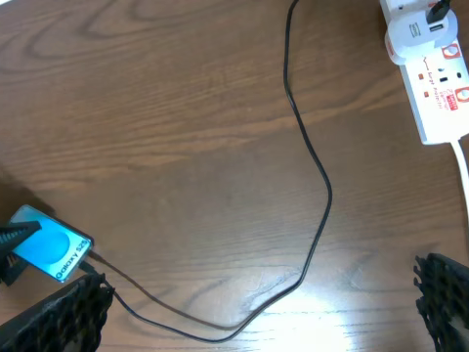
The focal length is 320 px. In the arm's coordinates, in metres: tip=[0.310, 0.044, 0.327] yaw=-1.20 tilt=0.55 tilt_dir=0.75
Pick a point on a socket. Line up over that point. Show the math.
Socket: at (436, 76)
Going straight down, the gripper lands at: (307, 222)
Gap right in the picture ≈ 0.154 m
Gap up in the picture ≈ 0.175 m
Picture right, in the arm's axes = (cos(yaw), sin(yaw)) = (cos(-1.20), sin(-1.20)) = (0.362, -0.932)
Picture up, in the arm's axes = (-sin(yaw), cos(yaw)) = (0.932, 0.362)
Move = gap right * picture right + gap up * picture up = 0.154 * (0.362, -0.932) + 0.175 * (0.932, 0.362) = (0.219, -0.080) m
Target = tip + move = (0.310, 0.044) + (0.219, -0.080) = (0.529, -0.036) m
Distance to move = sqrt(0.219^2 + (-0.080)^2) = 0.233 m
Lined up before moving (within 0.02 m)? 0.233 >= 0.02, so no
